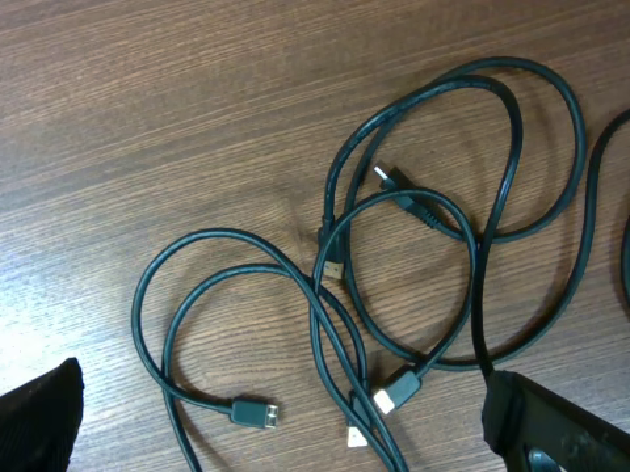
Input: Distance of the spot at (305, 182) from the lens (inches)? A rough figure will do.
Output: 11 inches
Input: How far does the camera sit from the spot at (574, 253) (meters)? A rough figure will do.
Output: 0.26 meters
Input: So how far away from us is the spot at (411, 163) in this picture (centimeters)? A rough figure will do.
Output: 27 centimeters
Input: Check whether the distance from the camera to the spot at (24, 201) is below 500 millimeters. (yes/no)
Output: yes
